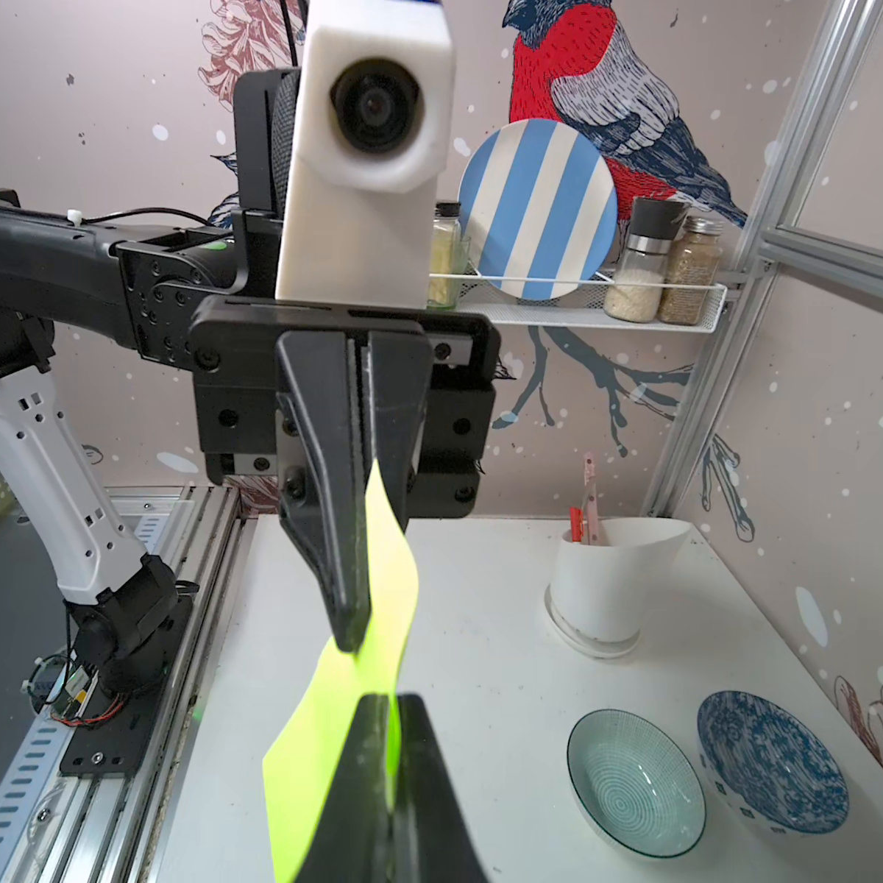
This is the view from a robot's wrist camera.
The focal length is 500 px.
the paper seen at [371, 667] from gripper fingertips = 0.010 meters
